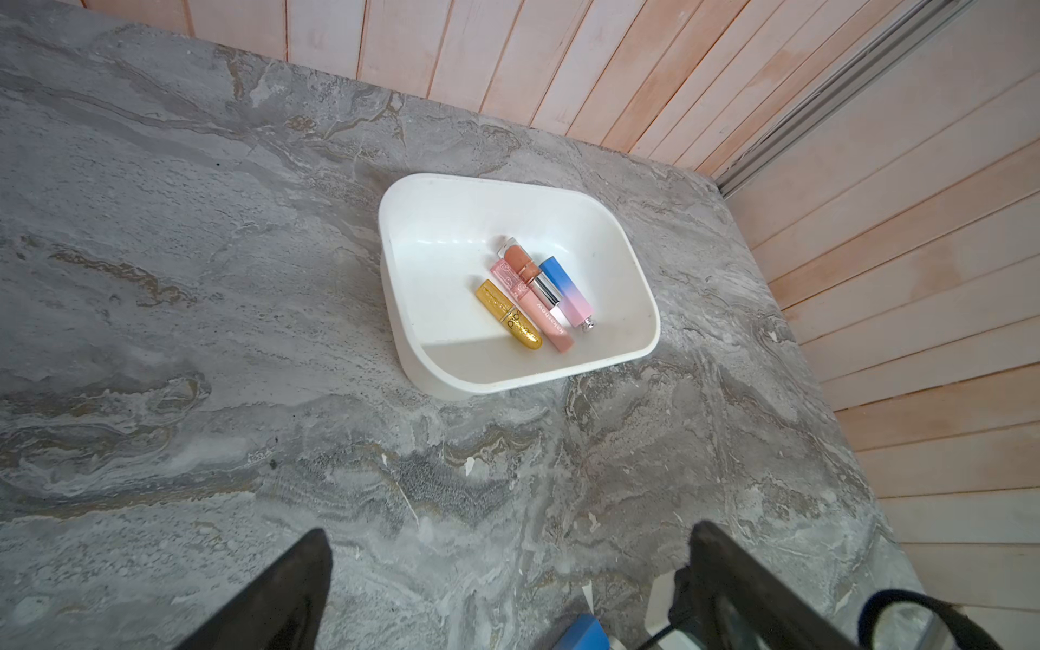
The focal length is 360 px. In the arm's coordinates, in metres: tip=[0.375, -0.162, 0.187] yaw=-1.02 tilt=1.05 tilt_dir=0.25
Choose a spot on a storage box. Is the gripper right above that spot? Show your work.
Storage box: pixel (451, 270)
Going straight down, the gripper lands at: (388, 545)
Offset right in the image ≈ 0.022 m
Offset up in the image ≈ 0.205 m
Image right, in the arm's axes = (cos(yaw), sin(yaw)) = (cos(-1.02), sin(-1.02)) = (0.523, -0.852)
Image up, in the arm's axes = (-sin(yaw), cos(yaw)) = (0.852, 0.523)
Move = offset right · image right + offset up · image up = 0.022 · (0.523, -0.852) + 0.205 · (0.852, 0.523) = (0.186, 0.088) m
New position = tip + move = (0.375, -0.162) + (0.186, 0.088) = (0.561, -0.074) m
Distance to move = √(0.186² + 0.088²) = 0.206 m
Lined up (within 0.02 m)? 0.206 ≥ 0.02, so no
